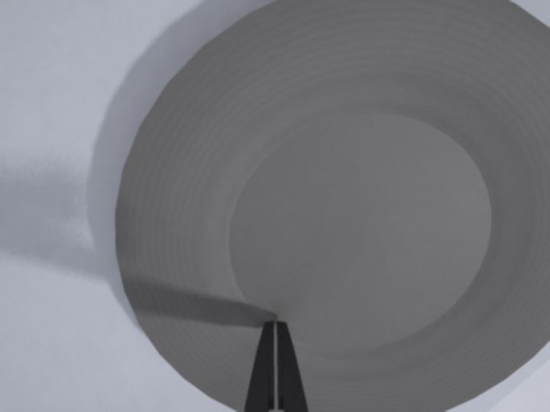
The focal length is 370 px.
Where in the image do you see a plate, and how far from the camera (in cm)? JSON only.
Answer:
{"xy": [348, 202], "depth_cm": 14.7}

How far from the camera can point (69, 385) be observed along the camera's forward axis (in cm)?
18.2

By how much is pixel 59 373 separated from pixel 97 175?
10.6cm

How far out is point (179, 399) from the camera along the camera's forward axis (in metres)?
0.19

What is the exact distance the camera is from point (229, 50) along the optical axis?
11.5 cm

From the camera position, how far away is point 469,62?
12.2cm

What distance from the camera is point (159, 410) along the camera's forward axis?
0.19 m

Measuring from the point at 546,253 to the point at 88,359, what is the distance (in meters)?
0.21

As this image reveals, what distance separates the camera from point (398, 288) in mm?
163

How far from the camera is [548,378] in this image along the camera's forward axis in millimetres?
195

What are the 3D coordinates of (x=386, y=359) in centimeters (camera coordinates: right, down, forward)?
(5.3, 7.3, 17.5)

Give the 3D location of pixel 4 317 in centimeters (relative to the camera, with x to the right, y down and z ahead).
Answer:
(-12.2, 5.0, 16.5)

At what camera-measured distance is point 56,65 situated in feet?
0.42
